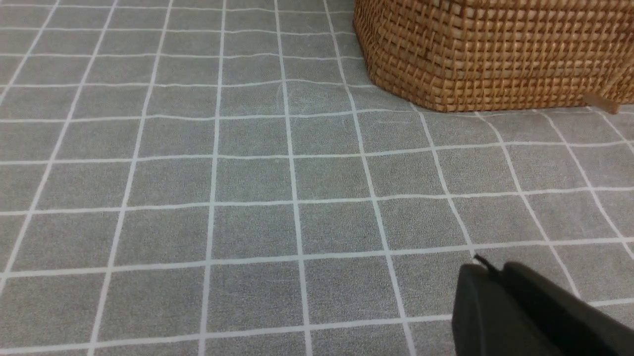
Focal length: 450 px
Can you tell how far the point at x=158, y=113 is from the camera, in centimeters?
Roughly 31.8 cm from the viewpoint.
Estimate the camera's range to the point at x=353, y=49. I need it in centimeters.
It's 40.7 cm away.
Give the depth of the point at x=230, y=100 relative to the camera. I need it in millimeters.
Estimated at 336 mm.
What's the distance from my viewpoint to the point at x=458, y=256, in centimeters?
Approximately 25.0 cm.
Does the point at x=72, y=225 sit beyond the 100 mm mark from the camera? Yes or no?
Yes
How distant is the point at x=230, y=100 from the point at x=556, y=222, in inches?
That's roughly 9.4 in.
